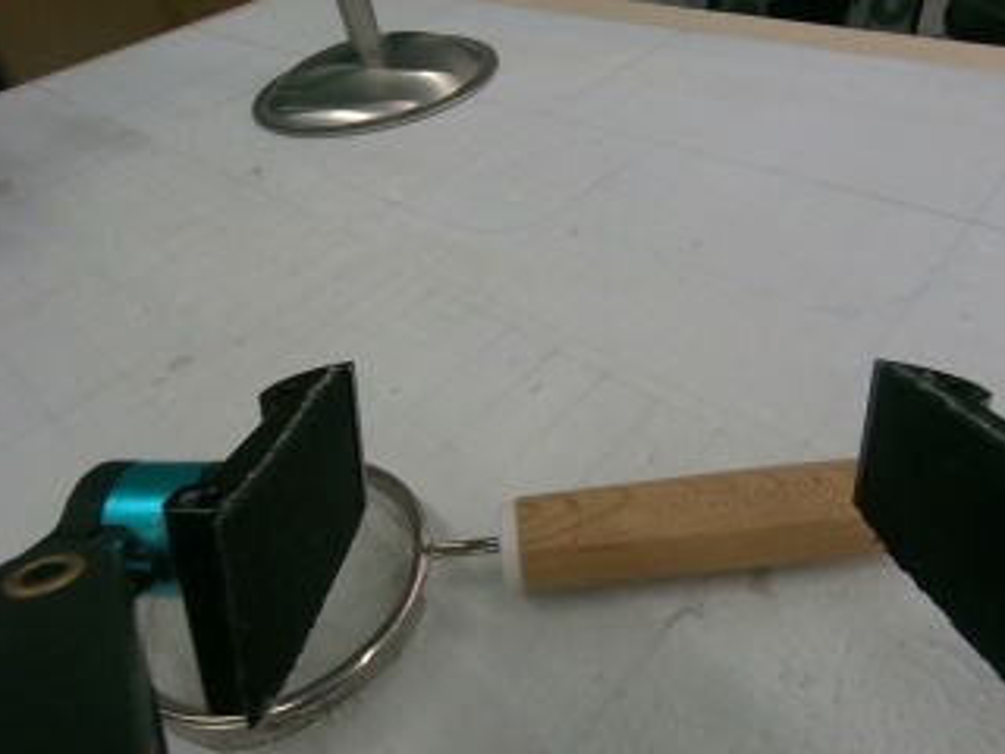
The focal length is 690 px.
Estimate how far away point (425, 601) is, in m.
0.16
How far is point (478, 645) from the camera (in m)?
0.15
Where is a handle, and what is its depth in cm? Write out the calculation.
Position in the image: (692, 523)
Endpoints: (685, 479), (697, 576)
Size in pixels = √((697 - 685)² + (576 - 479)²) = 98 px
True size ≈ 2.1 cm
Depth = focal length × true size / size in pixels = 690 × 2.1 / 98 = 14.8 cm
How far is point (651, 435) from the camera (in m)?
0.18
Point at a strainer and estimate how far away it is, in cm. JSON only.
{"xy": [347, 626], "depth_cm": 15.4}
